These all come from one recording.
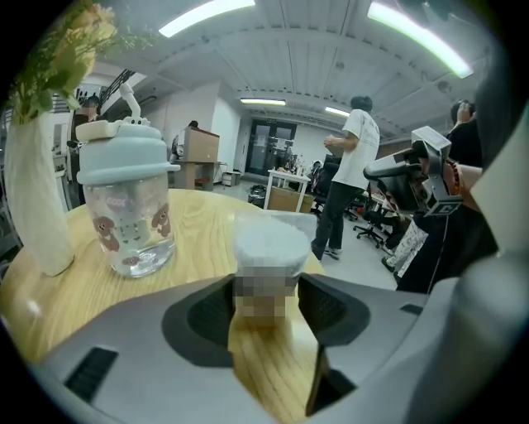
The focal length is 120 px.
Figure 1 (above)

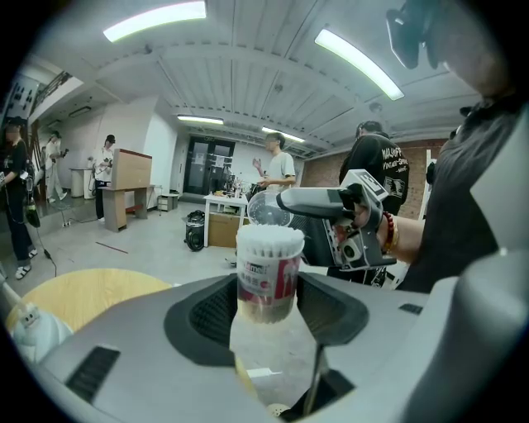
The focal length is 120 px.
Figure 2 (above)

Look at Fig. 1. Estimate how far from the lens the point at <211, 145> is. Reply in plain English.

Roughly 7.4 ft from the viewpoint.

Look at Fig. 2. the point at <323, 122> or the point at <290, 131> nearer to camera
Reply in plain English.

The point at <323, 122> is nearer the lens.

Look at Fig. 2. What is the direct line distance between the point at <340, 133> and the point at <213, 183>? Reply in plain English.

~10.7 ft

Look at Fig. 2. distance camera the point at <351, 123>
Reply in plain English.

Depth: 6.7 ft.

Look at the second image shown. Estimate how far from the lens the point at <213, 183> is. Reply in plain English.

That's 6.2 ft.

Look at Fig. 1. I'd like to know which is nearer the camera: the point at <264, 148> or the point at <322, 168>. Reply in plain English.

It's the point at <322, 168>.

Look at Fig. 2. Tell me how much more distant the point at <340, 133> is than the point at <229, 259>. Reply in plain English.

Around 3.4 ft deeper.

